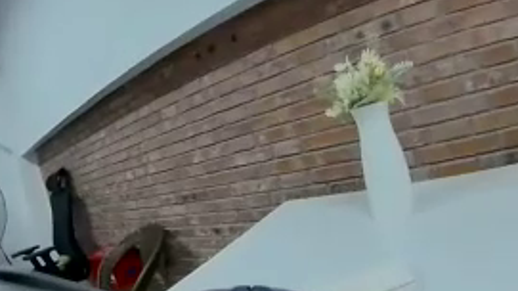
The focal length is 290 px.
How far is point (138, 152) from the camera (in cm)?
155.8
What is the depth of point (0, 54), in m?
2.474
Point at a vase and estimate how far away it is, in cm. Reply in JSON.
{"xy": [385, 165], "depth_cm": 53.8}
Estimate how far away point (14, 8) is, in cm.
209.6
